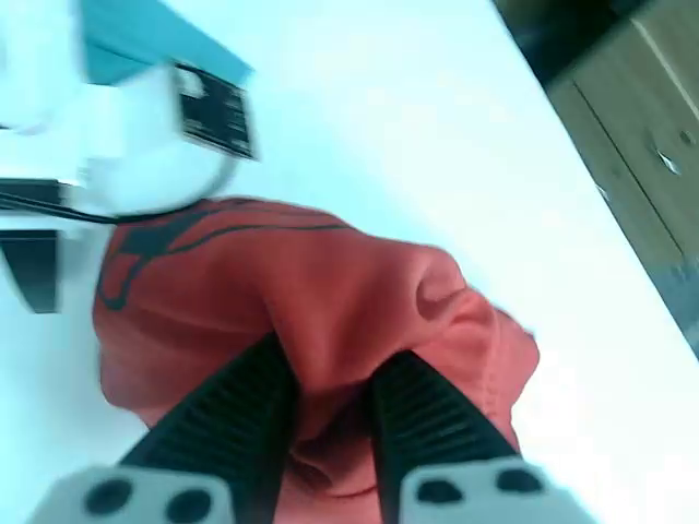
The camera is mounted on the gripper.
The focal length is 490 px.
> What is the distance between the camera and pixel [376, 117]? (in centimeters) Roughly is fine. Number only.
39
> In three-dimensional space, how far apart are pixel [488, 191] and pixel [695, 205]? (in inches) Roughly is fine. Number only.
32
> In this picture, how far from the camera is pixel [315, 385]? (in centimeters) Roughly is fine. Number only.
12
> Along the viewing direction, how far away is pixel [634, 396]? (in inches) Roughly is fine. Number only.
16
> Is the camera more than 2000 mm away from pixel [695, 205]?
no
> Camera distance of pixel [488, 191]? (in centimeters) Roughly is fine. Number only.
40
